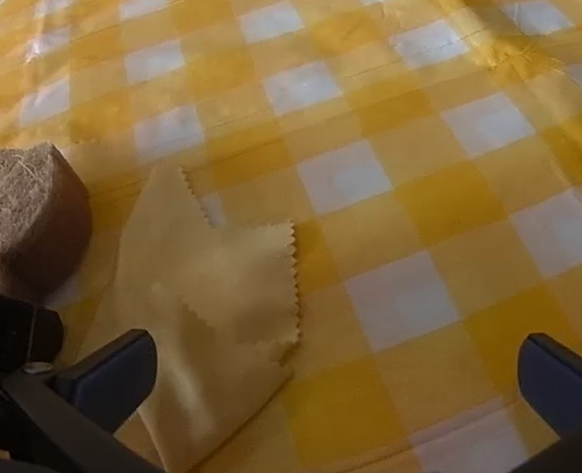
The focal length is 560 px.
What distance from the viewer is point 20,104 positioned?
266 mm

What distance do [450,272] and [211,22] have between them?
0.18 metres

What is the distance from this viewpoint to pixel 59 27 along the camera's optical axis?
0.981ft

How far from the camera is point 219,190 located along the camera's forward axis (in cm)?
21.2

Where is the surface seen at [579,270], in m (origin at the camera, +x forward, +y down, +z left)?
(0.165, 0.012, -0.092)

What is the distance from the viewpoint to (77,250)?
0.20 m

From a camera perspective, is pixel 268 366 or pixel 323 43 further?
pixel 323 43

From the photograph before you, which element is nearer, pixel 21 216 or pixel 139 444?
pixel 139 444

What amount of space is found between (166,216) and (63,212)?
1.51 inches

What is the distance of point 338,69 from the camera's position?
0.23m

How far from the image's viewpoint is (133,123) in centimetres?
24.1

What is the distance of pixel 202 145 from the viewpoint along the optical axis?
0.23 m

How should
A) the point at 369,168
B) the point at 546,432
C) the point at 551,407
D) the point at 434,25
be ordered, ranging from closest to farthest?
1. the point at 551,407
2. the point at 546,432
3. the point at 369,168
4. the point at 434,25

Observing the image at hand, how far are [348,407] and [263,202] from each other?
0.267 ft

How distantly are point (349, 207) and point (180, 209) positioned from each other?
0.203 ft

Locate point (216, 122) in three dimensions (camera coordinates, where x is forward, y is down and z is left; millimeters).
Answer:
(232, -47, 32)

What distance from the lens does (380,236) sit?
18.7cm

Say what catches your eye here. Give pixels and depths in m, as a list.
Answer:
- tablecloth (498, 71): 0.216 m
- crumpled pale yellow cloth (212, 297): 0.179 m
